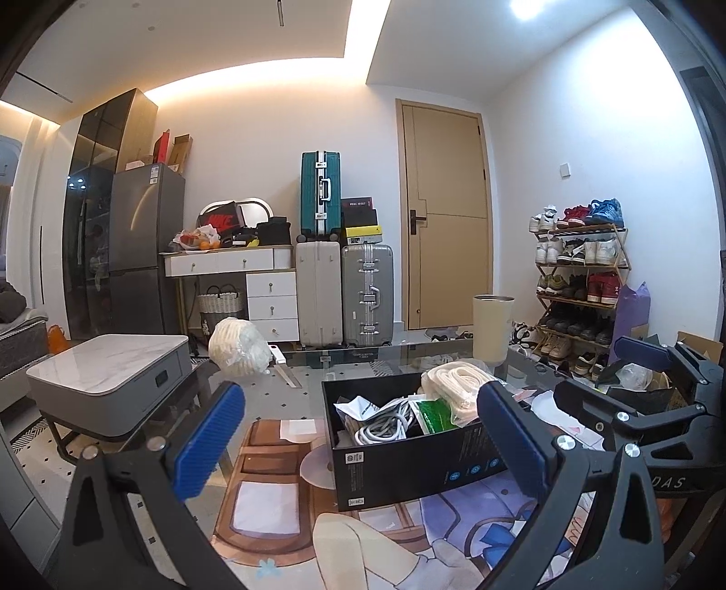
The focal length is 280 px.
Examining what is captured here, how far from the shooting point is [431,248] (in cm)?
232.3

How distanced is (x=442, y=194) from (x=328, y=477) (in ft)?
7.994

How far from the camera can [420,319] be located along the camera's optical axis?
7.918 feet

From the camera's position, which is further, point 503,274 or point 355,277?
point 503,274

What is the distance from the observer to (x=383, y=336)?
1871 mm

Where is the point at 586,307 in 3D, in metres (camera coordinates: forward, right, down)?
(1.316, 1.405, 0.034)

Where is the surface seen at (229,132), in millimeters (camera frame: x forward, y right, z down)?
(1897, -1140, -1466)

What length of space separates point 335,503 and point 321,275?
64.22 inches

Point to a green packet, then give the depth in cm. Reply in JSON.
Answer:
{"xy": [430, 415], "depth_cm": 23.8}

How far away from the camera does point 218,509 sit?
0.161m

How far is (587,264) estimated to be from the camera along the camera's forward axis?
1119 mm

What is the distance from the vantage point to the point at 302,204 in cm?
171.8

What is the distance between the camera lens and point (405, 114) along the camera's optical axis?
2.089m

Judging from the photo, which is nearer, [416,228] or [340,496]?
[340,496]

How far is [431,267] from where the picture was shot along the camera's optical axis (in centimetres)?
234.9

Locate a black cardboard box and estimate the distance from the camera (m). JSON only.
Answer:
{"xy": [408, 468], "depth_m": 0.181}

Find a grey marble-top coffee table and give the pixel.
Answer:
(109, 385)

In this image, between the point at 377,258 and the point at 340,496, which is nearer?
the point at 340,496

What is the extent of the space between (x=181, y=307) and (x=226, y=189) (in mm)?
1013

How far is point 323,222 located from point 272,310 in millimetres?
664
